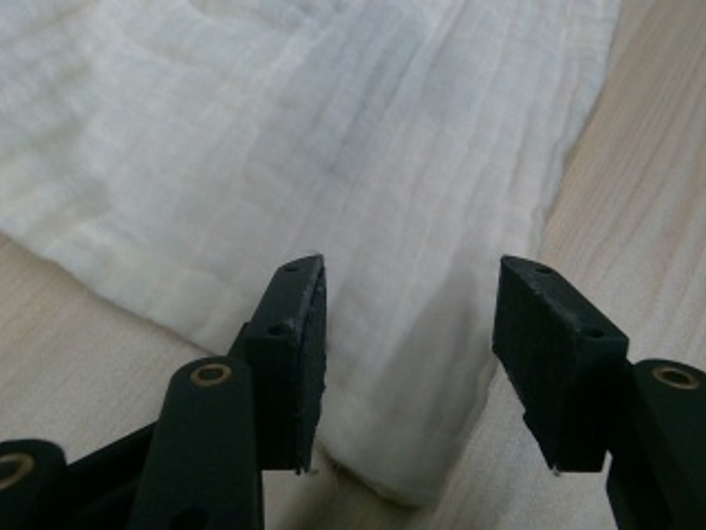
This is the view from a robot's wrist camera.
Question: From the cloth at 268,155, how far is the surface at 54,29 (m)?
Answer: Approximately 0.08 metres.

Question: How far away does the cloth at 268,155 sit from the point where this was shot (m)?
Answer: Approximately 0.13 metres.

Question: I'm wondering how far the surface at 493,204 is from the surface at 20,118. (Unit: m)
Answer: Approximately 0.13 metres.

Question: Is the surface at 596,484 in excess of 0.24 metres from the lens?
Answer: No.

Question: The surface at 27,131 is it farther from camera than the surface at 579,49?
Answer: No.

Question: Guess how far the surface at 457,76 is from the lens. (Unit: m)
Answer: Approximately 0.15 metres.

